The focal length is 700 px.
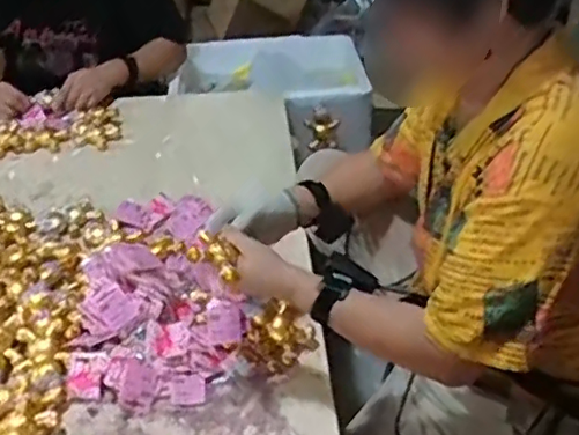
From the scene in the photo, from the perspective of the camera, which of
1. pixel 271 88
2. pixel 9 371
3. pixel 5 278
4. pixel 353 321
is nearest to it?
pixel 353 321

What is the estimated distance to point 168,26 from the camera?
1846 mm

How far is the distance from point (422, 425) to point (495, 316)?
28.0cm

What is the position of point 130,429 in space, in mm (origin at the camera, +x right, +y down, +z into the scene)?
(-208, 276, 907)

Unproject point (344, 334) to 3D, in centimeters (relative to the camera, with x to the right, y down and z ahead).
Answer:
(6.6, 14.0, 83.8)

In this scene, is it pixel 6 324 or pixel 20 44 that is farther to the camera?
pixel 20 44

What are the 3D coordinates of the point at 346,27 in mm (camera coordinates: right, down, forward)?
(185, -622, 2289)

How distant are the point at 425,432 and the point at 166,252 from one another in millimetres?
488

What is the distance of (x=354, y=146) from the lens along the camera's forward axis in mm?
1713

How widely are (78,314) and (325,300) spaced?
0.391 meters

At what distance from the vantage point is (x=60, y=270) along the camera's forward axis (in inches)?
44.60

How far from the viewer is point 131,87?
165.9cm

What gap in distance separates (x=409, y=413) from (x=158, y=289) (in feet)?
1.284

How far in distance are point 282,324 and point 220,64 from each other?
1.147m

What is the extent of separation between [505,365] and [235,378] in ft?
1.205

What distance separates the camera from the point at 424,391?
0.944m

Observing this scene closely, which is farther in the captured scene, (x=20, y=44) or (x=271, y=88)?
(x=271, y=88)

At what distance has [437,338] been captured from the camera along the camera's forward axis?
76.5 cm

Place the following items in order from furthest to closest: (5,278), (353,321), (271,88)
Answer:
1. (271,88)
2. (5,278)
3. (353,321)

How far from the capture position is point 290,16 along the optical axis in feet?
9.432

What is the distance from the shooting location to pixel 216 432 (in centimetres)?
89.6

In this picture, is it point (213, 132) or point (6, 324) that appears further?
point (213, 132)

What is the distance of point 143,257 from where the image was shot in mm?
1041
